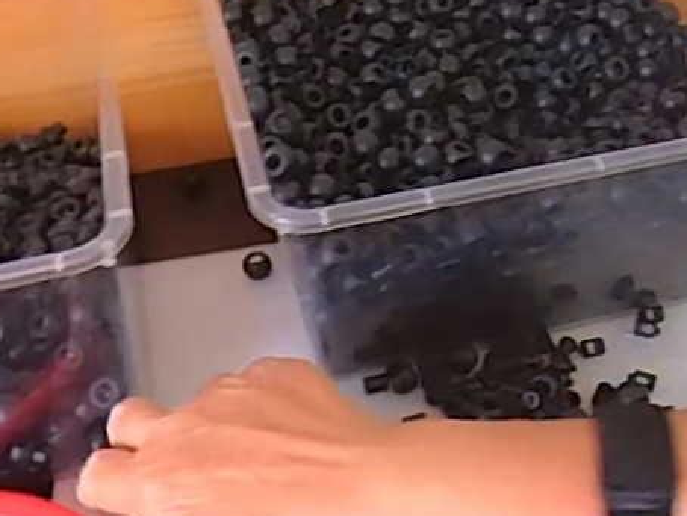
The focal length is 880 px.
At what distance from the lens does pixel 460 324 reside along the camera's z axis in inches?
18.44

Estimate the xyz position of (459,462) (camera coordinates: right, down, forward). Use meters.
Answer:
(0.036, 0.063, 0.269)

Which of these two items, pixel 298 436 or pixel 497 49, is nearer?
pixel 298 436

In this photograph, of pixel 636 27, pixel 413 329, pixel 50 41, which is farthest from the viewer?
pixel 50 41

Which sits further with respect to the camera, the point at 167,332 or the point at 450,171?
the point at 167,332

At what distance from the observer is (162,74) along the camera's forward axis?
0.61 metres

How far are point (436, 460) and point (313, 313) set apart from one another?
0.554 feet

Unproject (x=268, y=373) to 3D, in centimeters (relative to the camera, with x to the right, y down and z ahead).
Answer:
(-2.8, 4.4, 33.9)

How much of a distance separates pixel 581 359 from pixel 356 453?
21.1 cm

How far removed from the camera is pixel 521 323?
46.4cm

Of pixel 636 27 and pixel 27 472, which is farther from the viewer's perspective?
pixel 636 27

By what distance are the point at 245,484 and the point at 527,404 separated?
18.3 cm

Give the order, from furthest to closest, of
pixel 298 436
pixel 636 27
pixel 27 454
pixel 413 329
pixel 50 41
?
pixel 50 41 → pixel 636 27 → pixel 413 329 → pixel 27 454 → pixel 298 436

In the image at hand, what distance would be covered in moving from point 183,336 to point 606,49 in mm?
308

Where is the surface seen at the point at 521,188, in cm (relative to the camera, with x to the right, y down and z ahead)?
(7.6, -3.0, 37.0)

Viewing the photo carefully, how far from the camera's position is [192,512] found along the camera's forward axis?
29.8 centimetres

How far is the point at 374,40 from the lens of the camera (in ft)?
1.75

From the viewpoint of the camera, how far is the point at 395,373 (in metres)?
0.45

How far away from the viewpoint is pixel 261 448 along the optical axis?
305mm

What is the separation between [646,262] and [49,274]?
12.07 inches

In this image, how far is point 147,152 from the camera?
0.62m

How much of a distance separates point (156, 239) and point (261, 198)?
285 mm

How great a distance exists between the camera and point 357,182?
46.6 cm
